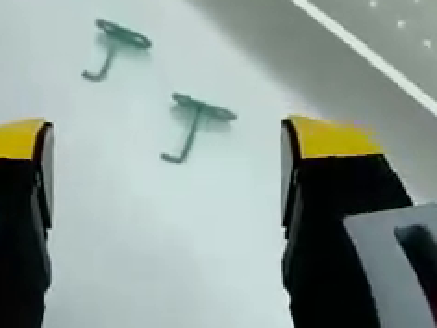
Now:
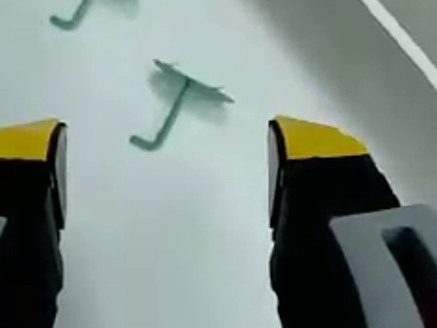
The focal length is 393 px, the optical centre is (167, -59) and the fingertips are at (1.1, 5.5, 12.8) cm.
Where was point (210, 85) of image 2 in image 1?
[219, 107]
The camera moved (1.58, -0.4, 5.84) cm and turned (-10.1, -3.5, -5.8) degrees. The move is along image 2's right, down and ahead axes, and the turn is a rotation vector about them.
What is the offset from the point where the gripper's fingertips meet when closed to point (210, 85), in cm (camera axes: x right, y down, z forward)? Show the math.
Match in image 1: (219, 107)
Lens distortion: too large to triangulate
Estimated depth ≈ 18.3 cm
Right of the camera ≈ 2.1 cm
Down from the camera ≈ 7.1 cm
Offset = (right, down, depth) - fingertips = (2.1, 7.1, 18.3) - (1.1, 5.5, 12.8) = (1.0, 1.6, 5.5) cm
If I closed now, would that point be between the fingertips? no
